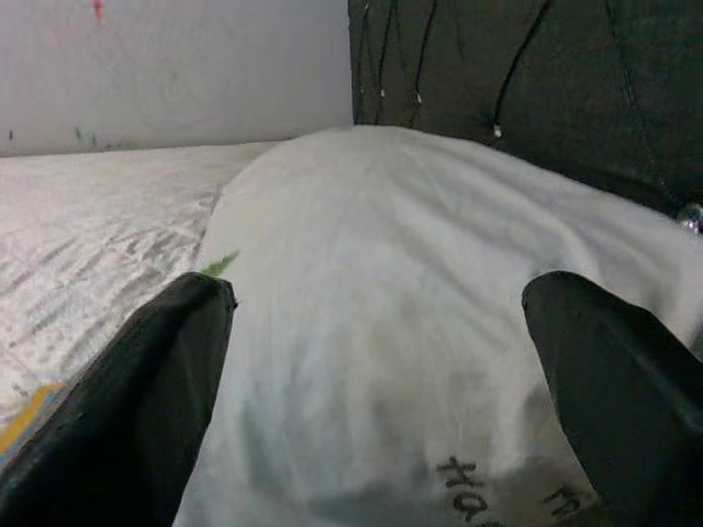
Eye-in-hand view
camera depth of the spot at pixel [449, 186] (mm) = 288
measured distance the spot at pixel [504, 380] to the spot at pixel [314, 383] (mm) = 81
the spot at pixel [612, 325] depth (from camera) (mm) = 74
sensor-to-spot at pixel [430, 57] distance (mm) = 649
